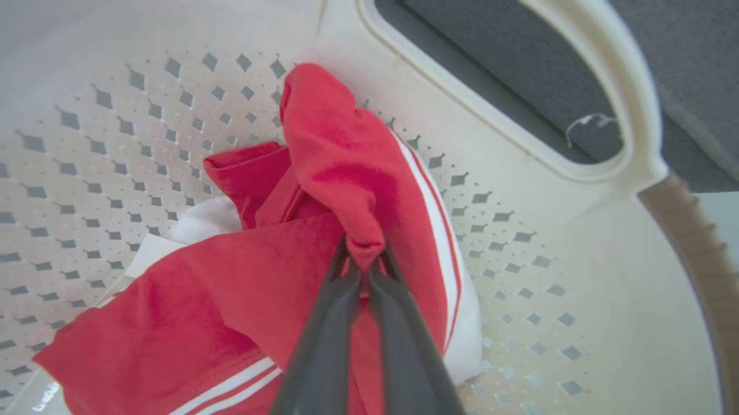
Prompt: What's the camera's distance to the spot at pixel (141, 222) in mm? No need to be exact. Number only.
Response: 133

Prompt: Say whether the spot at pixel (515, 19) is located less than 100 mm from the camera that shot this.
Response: no

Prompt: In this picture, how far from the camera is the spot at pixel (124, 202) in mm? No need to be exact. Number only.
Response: 118

